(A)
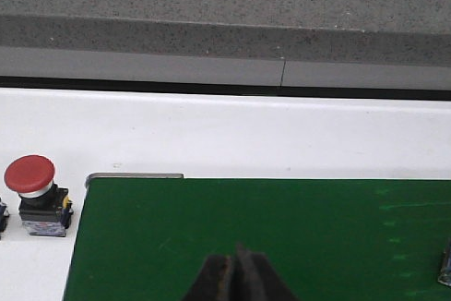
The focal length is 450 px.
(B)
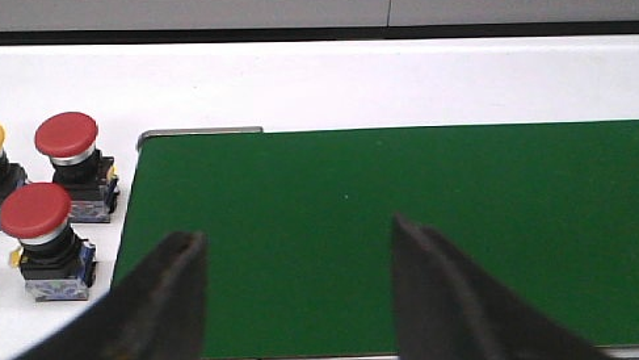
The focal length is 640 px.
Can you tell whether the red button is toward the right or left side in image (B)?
Left.

